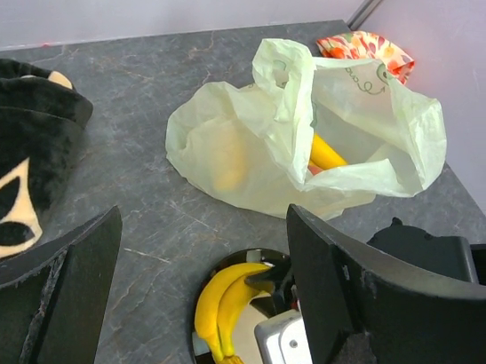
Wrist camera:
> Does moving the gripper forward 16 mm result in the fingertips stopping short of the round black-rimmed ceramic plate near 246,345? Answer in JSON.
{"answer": true}
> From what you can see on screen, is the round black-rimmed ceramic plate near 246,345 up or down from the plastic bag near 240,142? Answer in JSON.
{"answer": "down"}
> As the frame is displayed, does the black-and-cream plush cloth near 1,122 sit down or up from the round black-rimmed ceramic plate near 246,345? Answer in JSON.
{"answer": "up"}
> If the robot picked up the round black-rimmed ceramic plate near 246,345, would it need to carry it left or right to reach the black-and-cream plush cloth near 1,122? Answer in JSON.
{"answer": "left"}
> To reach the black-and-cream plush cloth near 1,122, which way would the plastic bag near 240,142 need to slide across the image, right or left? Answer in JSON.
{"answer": "left"}
